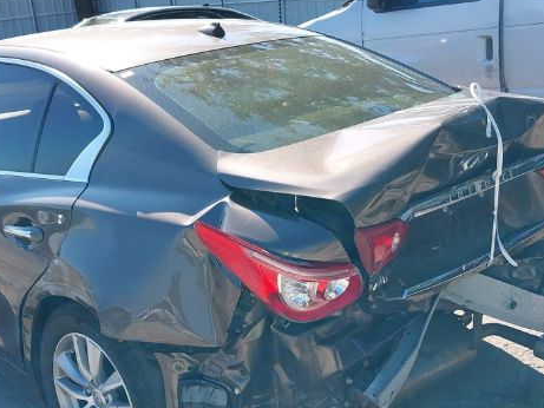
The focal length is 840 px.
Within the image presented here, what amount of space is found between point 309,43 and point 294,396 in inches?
80.3

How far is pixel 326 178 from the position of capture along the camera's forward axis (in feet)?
9.00

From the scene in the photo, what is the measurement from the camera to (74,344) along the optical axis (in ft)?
10.8

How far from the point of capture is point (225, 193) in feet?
9.26

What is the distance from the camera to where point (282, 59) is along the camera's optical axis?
3868mm

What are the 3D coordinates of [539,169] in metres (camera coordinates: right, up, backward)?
(1.07, 0.14, -3.45)

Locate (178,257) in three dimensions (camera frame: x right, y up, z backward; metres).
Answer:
(-0.31, -0.18, -2.78)

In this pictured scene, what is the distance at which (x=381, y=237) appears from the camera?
2759 mm

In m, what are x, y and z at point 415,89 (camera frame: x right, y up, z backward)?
(0.66, 0.53, -3.94)

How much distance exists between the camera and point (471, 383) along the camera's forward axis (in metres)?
3.85

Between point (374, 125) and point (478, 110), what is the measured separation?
38cm

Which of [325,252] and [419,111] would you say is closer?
[325,252]

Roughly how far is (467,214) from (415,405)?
3.33 ft

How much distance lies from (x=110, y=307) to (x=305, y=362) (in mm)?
743

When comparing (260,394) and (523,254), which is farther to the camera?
(523,254)

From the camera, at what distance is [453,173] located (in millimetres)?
3027

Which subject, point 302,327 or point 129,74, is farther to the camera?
point 129,74

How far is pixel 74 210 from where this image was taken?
10.3ft

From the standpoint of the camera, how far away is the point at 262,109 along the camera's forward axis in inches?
133

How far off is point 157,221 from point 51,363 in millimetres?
956

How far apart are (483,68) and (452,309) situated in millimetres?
3792
